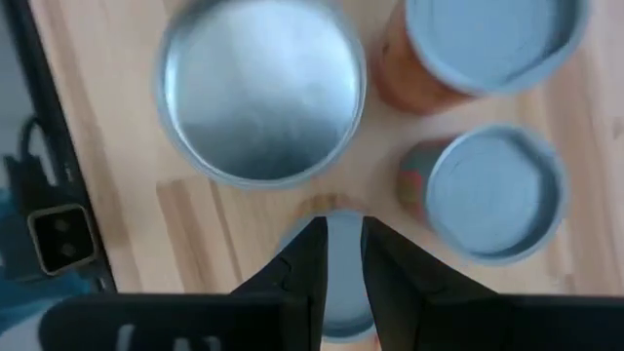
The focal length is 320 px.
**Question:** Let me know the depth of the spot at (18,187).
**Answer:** 210 mm

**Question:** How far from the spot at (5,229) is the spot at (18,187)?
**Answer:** 28 mm

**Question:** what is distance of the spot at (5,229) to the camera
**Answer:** 200 mm

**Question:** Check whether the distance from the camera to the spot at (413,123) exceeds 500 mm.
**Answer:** no

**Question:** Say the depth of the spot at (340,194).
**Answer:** 247 mm

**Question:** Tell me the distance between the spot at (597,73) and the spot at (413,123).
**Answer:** 142 mm

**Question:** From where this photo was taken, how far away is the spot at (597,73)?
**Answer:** 235 mm

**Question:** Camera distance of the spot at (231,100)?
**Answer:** 102 mm

